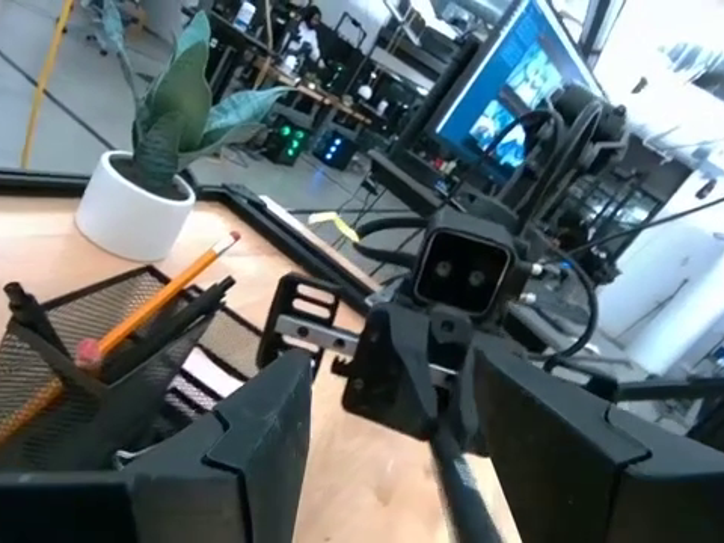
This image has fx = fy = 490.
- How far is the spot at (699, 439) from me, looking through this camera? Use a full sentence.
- Measured from the camera, the spot at (699, 439) is 0.59 m away.
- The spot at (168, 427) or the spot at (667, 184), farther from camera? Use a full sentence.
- As for the spot at (168, 427) and the spot at (667, 184), the farther away is the spot at (667, 184).
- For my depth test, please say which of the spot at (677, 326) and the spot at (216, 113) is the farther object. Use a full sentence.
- Between the spot at (677, 326) and the spot at (216, 113), the object deeper in the scene is the spot at (677, 326).
